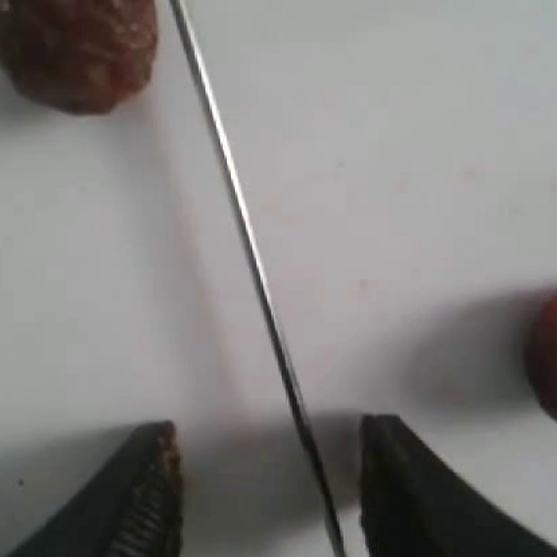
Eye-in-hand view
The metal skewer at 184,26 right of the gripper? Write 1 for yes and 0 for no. 0
